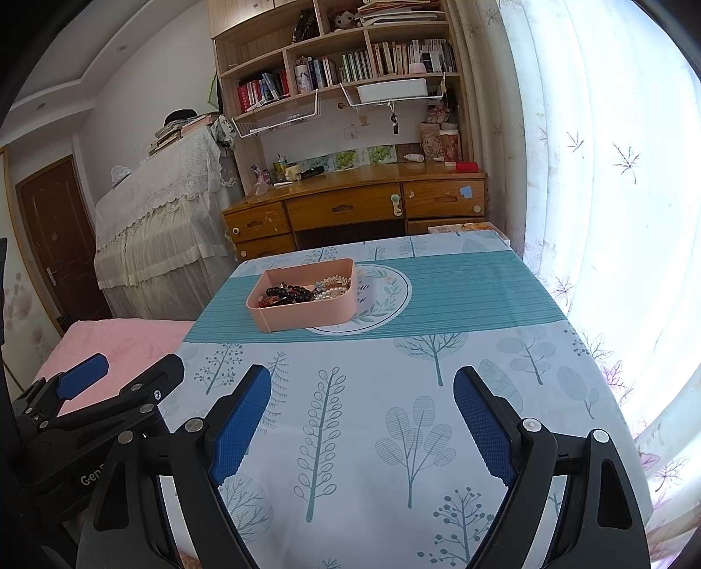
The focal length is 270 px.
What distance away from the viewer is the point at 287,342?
465 millimetres

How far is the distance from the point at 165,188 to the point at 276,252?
3.172 feet

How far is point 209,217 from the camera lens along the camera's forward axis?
1387 millimetres

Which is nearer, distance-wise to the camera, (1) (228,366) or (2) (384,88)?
(1) (228,366)

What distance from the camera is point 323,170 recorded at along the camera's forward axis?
1720 millimetres

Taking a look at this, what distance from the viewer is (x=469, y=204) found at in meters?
1.19

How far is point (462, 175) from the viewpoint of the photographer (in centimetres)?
110.2

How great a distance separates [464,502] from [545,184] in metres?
0.84

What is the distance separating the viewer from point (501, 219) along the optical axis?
1.09 m

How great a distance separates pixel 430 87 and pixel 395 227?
921 millimetres

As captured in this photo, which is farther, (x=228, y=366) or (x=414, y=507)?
(x=228, y=366)

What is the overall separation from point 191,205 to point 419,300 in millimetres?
1509

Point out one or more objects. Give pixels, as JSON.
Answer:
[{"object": "curtained window", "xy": [614, 175]}]

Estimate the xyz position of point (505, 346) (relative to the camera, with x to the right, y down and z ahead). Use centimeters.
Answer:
(21.7, 7.1, 36.5)

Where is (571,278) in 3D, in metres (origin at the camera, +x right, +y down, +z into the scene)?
(0.617, -0.064, 0.621)

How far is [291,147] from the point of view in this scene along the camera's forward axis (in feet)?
5.36

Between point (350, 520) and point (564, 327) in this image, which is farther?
point (564, 327)

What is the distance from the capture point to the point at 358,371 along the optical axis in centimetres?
38.4
